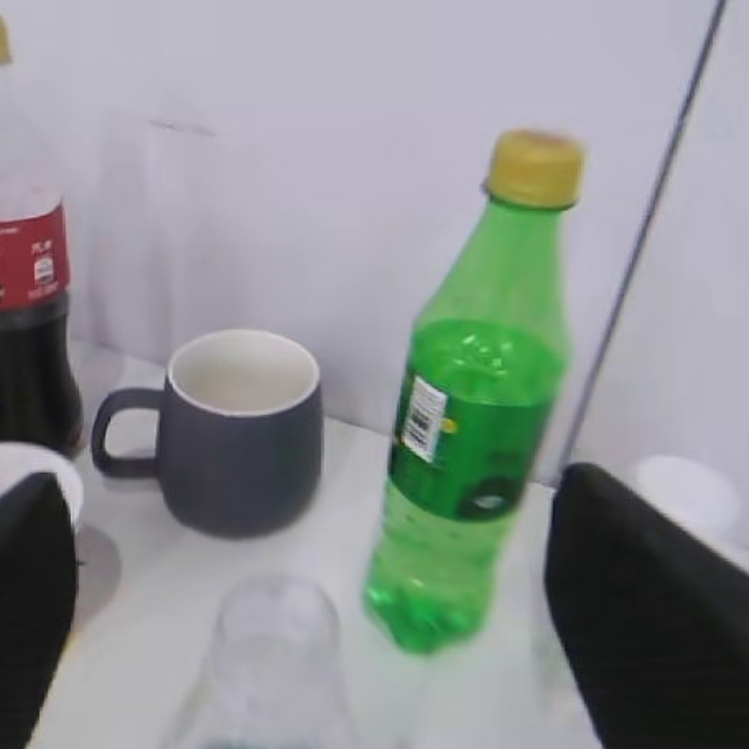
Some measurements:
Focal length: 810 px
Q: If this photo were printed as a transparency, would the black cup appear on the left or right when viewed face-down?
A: Right.
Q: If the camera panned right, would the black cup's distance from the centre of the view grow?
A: Yes.
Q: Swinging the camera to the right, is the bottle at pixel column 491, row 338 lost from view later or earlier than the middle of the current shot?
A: Later.
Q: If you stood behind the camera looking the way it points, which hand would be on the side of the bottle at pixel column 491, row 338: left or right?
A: Right.
